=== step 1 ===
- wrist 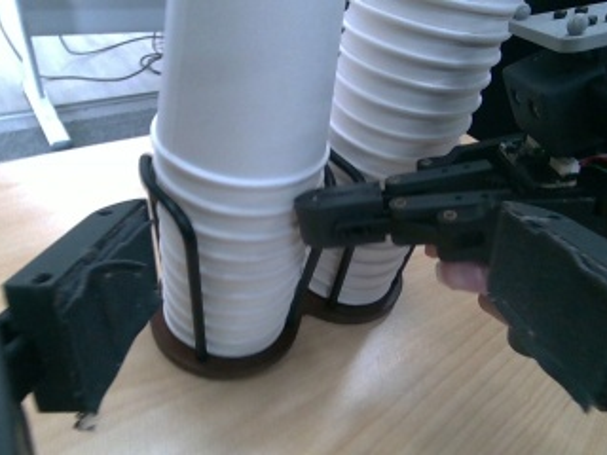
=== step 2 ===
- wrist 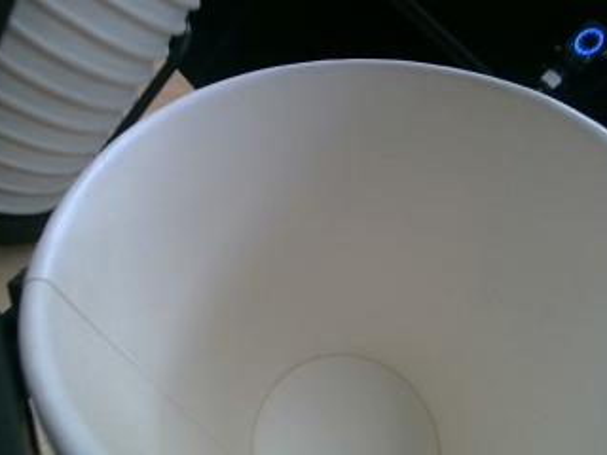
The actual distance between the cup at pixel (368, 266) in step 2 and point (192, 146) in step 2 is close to 7.5 cm.
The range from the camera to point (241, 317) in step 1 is 23.7 cm.
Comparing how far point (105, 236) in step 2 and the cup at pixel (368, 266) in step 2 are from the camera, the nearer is point (105, 236) in step 2.
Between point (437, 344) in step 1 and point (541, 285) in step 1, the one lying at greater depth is point (437, 344) in step 1.
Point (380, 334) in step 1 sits 31.4 cm from the camera.
